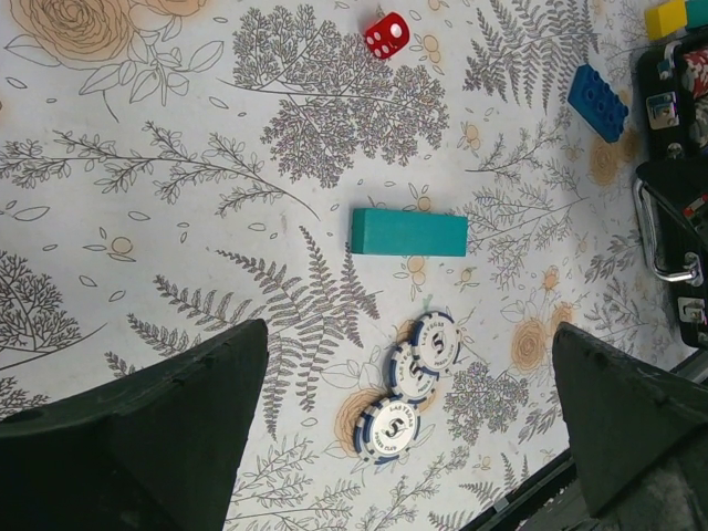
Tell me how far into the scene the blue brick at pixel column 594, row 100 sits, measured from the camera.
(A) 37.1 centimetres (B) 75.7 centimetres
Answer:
(A) 37.1 centimetres
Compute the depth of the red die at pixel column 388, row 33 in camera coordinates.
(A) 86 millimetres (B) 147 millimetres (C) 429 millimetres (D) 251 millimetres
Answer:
(D) 251 millimetres
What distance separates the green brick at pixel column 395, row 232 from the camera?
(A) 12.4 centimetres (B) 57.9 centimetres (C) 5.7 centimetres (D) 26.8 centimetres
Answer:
(D) 26.8 centimetres
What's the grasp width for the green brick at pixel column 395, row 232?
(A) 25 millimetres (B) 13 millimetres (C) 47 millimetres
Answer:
(A) 25 millimetres
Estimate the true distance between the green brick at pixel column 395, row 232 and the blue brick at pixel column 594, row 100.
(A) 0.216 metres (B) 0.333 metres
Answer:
(A) 0.216 metres
